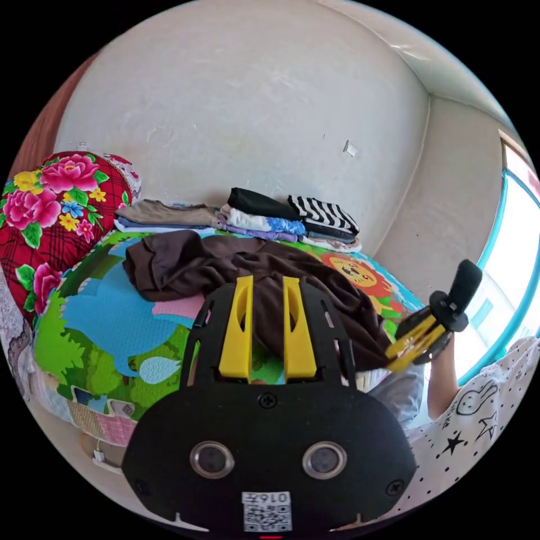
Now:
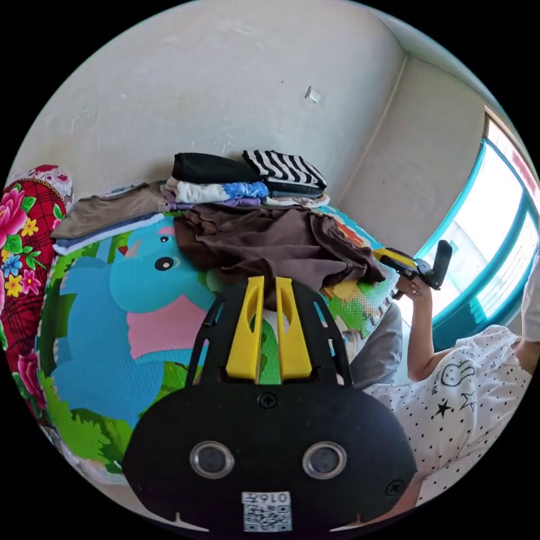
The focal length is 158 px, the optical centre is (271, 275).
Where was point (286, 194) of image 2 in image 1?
[321, 236]
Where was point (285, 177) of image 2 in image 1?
[321, 220]
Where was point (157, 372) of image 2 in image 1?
[167, 330]
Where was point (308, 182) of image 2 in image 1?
[342, 227]
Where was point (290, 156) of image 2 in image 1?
[328, 204]
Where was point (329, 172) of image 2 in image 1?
[365, 224]
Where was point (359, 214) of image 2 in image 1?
[393, 267]
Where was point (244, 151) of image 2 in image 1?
[289, 196]
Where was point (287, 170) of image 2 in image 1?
[323, 214]
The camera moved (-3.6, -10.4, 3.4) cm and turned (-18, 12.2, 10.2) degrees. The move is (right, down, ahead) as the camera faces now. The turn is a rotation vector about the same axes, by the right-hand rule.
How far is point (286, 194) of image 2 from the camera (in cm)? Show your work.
Match in image 1: (321, 236)
Lens distortion: too large to triangulate
Depth ≈ 80.2 cm
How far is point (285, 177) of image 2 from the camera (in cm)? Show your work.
Match in image 1: (321, 220)
Lens distortion: too large to triangulate
Depth ≈ 69.9 cm
